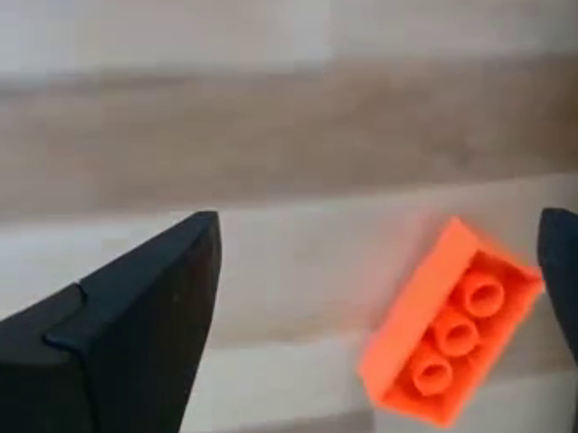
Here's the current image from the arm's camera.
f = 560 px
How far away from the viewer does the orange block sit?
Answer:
18.8 cm.
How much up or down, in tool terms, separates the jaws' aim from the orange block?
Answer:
6.5 cm down.
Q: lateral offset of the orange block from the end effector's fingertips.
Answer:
3.3 cm right.
